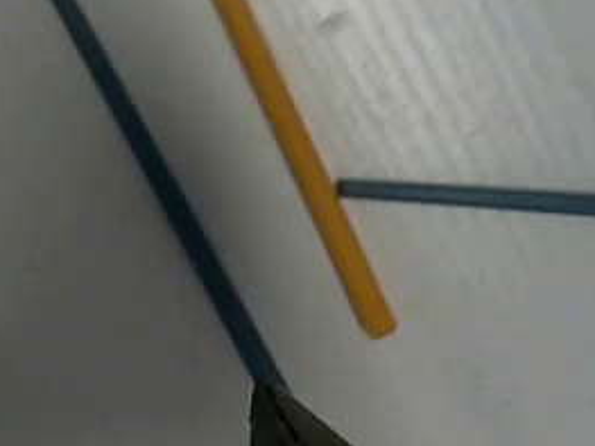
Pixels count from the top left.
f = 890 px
### How far is the spot at pixel (75, 16) from the spot at pixel (136, 112)? Answer in inches.
0.9

### what depth is the spot at pixel (437, 429) at
Answer in inches.
8.7

### the depth at the spot at pixel (136, 112)? Answer in inches.
7.7

### 4 inches: is the spot at pixel (349, 21) farther than that from the camera? Yes or no?
Yes

### Depth estimate for the spot at pixel (164, 388), please. Answer in inches.
8.3

### What's the z-distance of the spot at pixel (75, 16) from the camera? Answer in inches.
7.4

### How far back from the lens is the spot at pixel (539, 166)? Answer in inches.
8.2

### How far away does the spot at pixel (136, 313) sit from the point where this was shot? Answer in inches.
8.1

